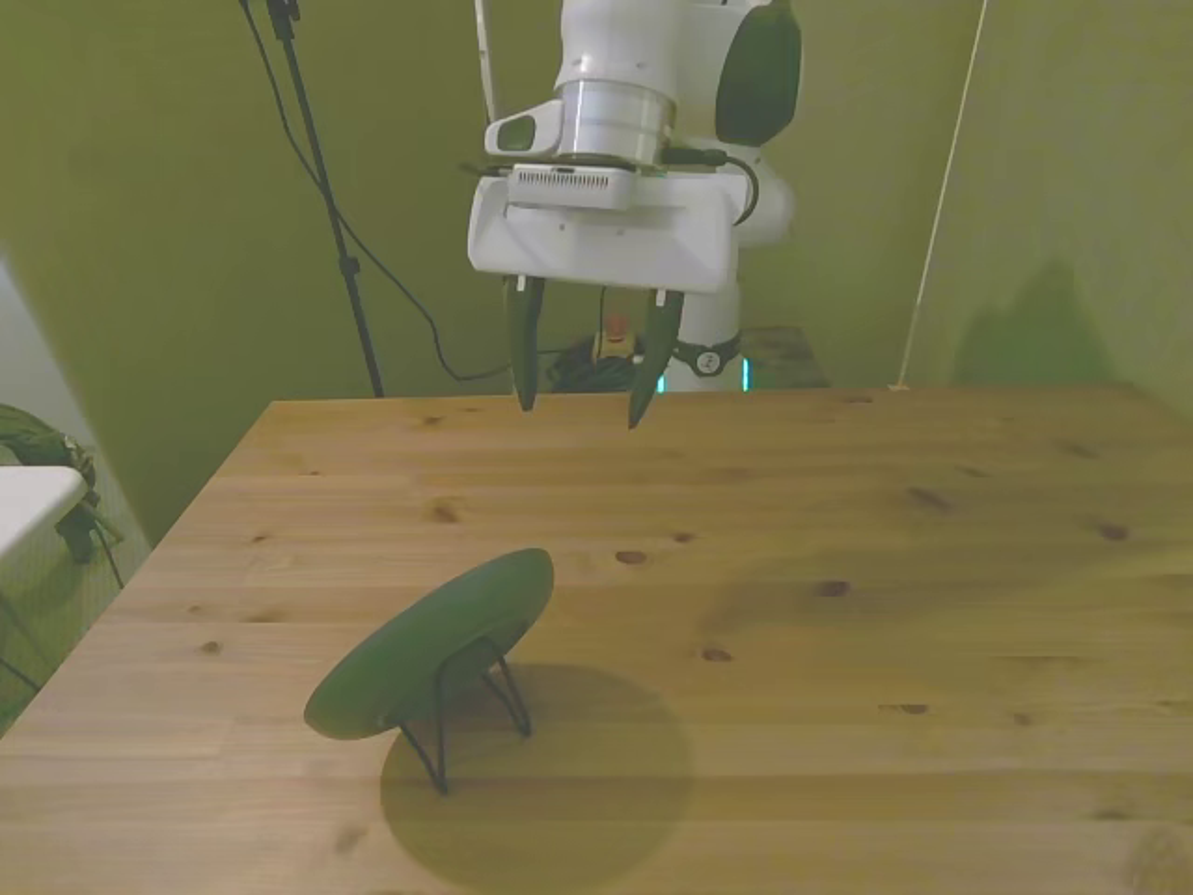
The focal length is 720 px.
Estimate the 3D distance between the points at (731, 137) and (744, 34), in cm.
7.0
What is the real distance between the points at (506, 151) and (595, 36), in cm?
9.5
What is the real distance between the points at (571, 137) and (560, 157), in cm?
2.3
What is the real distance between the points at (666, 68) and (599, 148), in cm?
7.4
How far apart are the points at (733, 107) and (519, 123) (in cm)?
16.4
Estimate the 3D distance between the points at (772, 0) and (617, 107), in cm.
21.5
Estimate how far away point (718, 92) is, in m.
0.539
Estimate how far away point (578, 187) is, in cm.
50.4
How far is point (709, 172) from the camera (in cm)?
47.5
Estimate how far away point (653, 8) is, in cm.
46.4
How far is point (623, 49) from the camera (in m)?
0.467
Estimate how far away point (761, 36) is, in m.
0.523
